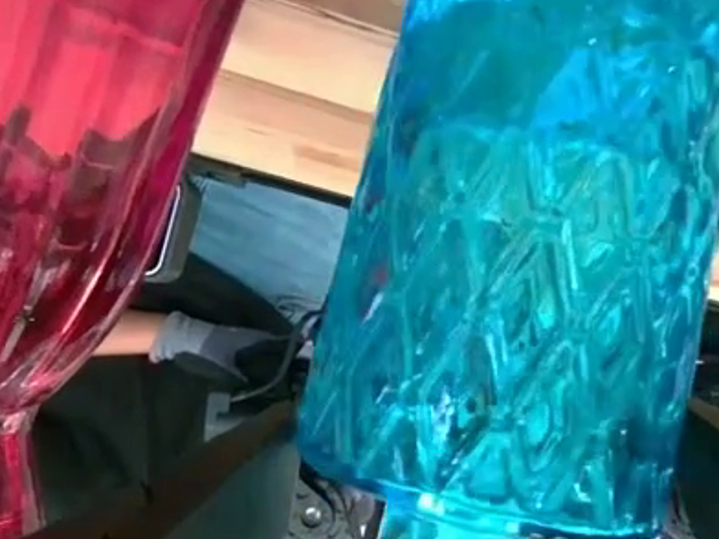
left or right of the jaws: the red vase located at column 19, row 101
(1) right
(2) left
2
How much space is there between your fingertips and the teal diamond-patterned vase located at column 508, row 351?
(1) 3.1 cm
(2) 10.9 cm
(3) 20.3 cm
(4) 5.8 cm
1
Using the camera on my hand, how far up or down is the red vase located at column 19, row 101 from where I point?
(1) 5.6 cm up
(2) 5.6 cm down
1
